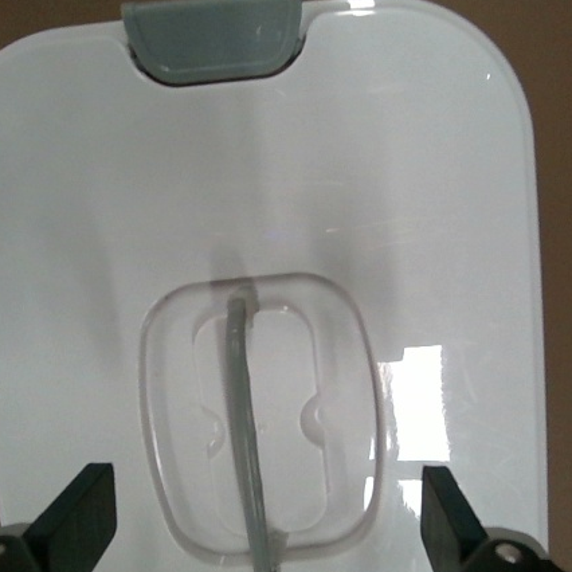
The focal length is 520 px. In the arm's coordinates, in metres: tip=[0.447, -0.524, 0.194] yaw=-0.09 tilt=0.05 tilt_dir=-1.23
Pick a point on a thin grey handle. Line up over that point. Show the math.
Thin grey handle: pixel (245, 427)
Where the gripper would land: (274, 420)
Offset right in the image ≈ -0.013 m
Offset up in the image ≈ -0.002 m
Image right, in the arm's axes = (cos(yaw), sin(yaw)) = (cos(-0.09), sin(-0.09)) = (0.996, -0.090)
Image up, in the arm's axes = (-sin(yaw), cos(yaw)) = (0.090, 0.996)
Move = offset right × image right + offset up × image up = -0.013 × (0.996, -0.090) + (-0.002) × (0.090, 0.996) = (-0.013, -0.001) m
Goal = tip + move = (0.447, -0.524) + (-0.013, -0.001) = (0.434, -0.525) m
Length of the move = √((-0.013)² + (-0.001)²) = 0.013 m
Lined up to begin with (within 0.02 m)? 0.013 < 0.02, so yes
